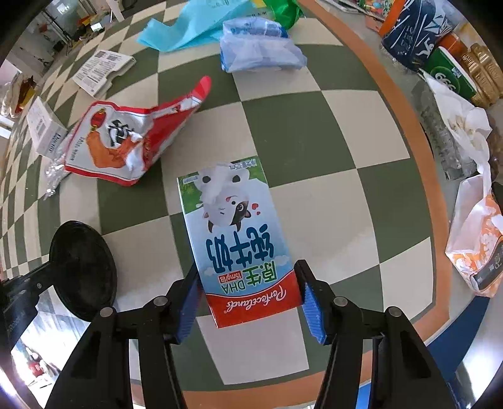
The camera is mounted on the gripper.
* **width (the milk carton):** 48 mm
